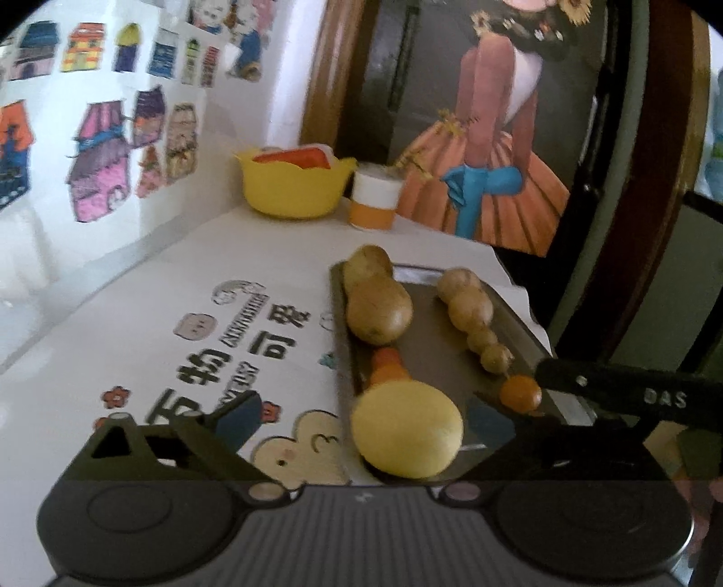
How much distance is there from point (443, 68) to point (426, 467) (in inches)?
36.46

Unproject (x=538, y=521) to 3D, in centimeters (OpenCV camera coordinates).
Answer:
(3.1, 3.7, 4.5)

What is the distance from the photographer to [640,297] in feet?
2.165

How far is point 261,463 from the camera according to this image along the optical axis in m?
0.174

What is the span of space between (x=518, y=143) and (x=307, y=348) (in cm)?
90.1

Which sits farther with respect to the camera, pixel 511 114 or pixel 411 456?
pixel 511 114

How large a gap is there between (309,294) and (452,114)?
0.734 m

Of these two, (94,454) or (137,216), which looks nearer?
(94,454)

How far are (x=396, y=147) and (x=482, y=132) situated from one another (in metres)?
0.255

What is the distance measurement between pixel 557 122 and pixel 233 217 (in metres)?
0.941

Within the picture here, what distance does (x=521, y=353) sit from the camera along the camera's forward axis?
31.3 cm

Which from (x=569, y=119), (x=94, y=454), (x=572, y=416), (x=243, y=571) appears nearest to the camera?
(x=243, y=571)

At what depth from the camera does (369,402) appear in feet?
0.572

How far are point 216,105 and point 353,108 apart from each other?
1.557 feet

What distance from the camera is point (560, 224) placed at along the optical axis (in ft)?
3.118

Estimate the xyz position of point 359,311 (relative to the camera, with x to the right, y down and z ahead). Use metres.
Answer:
(-0.004, -0.001, 0.275)

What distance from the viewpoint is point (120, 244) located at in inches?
10.90

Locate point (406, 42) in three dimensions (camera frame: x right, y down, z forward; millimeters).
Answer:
(112, -707, 659)

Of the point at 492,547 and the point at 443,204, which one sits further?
the point at 443,204

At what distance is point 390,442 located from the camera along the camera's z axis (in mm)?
163

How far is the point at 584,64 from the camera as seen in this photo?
65.1 centimetres

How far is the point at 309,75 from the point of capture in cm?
54.9

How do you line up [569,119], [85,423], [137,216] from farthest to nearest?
[569,119]
[137,216]
[85,423]
